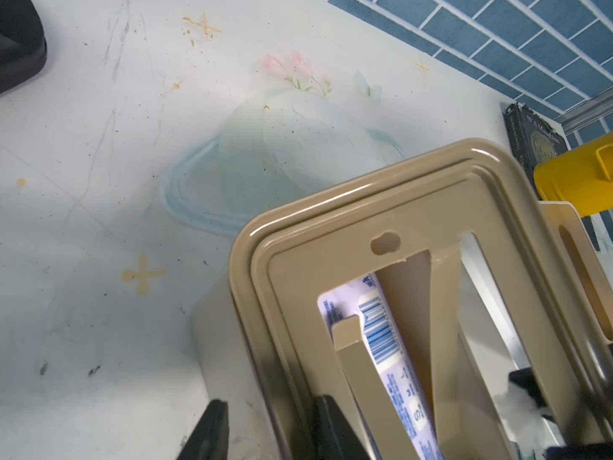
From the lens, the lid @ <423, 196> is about 119 mm away.
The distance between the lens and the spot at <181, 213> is 187 mm.
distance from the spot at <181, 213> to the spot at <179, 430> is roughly 122 mm
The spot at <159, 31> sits 225 mm from the camera.
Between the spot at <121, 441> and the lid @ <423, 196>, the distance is 181 mm.
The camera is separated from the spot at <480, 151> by 124 mm.
